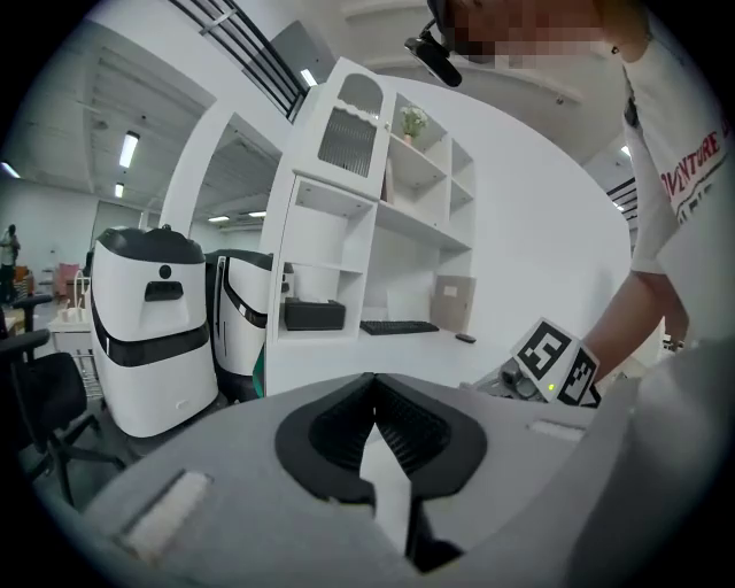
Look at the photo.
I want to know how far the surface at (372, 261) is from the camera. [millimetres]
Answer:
1272 millimetres
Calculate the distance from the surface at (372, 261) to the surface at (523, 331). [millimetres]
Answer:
1032 millimetres
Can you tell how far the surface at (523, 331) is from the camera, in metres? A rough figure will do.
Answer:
0.68 metres
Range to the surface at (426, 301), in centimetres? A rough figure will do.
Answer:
110 centimetres
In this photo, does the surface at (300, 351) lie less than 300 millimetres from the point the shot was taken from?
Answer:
no
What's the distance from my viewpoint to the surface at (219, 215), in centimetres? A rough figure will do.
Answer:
384 centimetres
